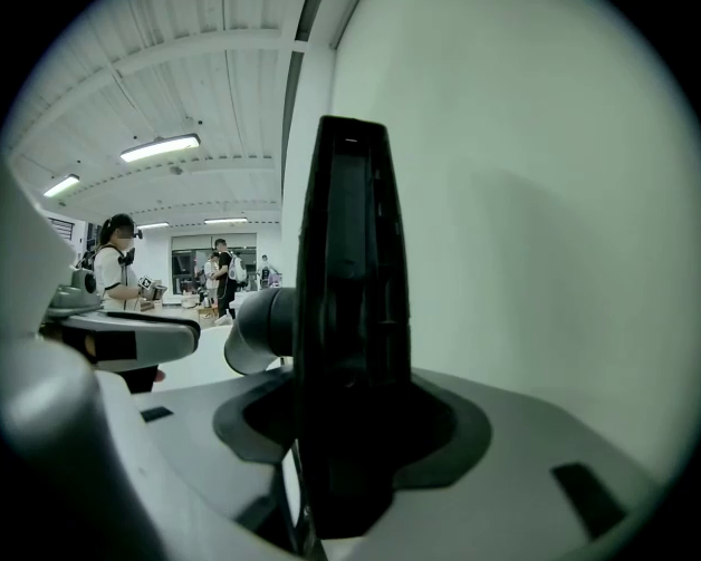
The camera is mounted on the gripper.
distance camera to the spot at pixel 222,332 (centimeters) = 99.1
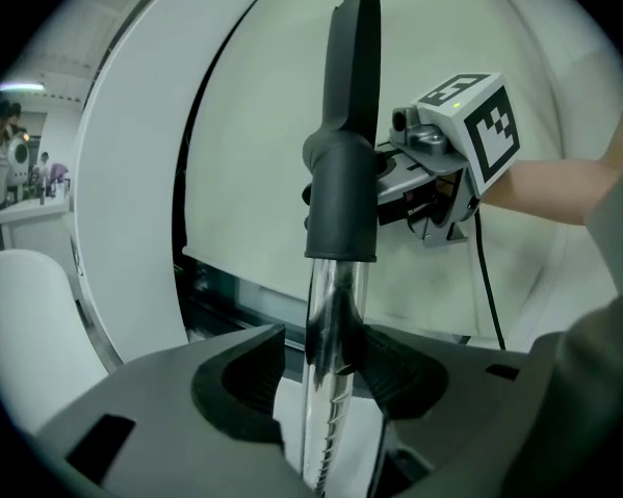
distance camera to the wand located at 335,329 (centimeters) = 7.1
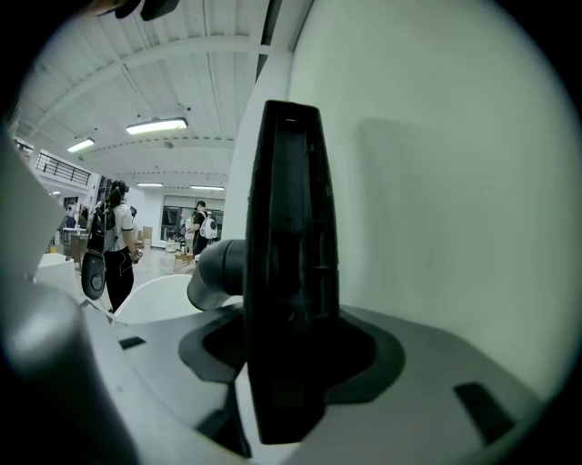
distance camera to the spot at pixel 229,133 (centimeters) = 209.0
